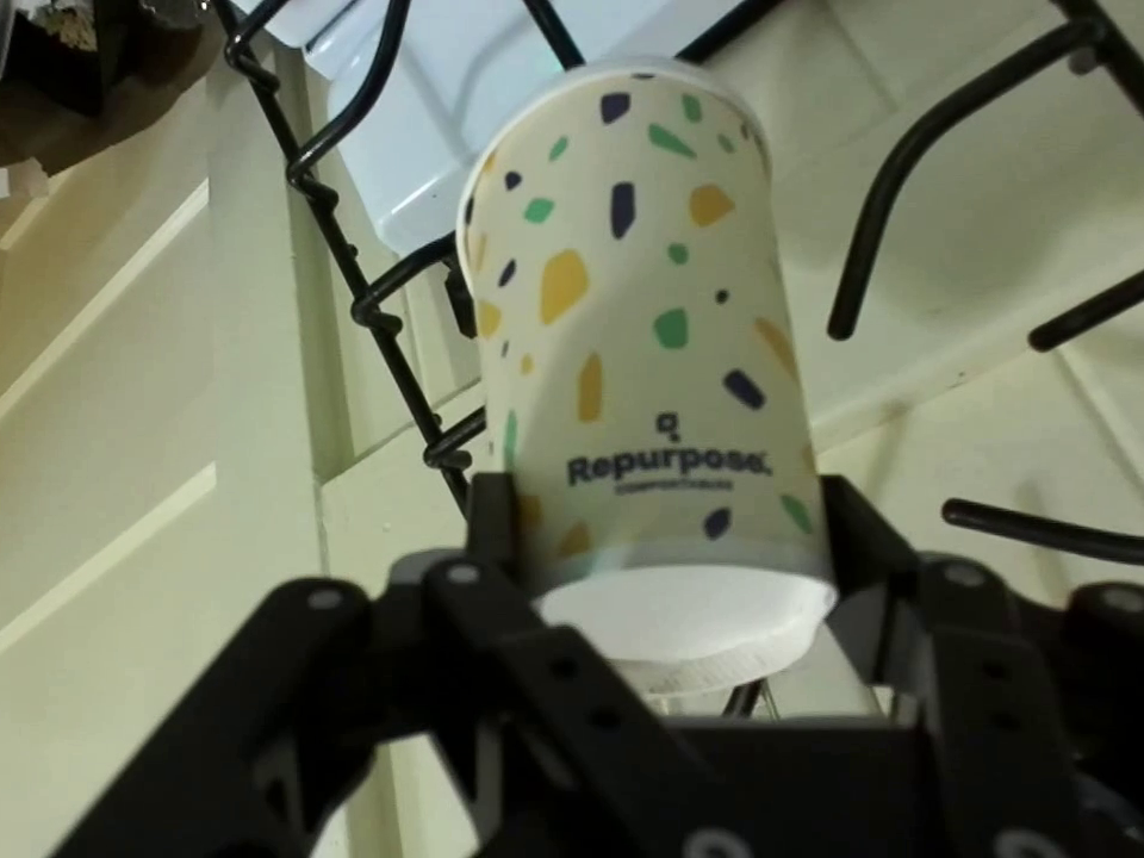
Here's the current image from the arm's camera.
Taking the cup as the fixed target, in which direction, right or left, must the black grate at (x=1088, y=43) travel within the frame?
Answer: left
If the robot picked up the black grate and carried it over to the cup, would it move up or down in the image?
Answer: down
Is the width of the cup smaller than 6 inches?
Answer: yes
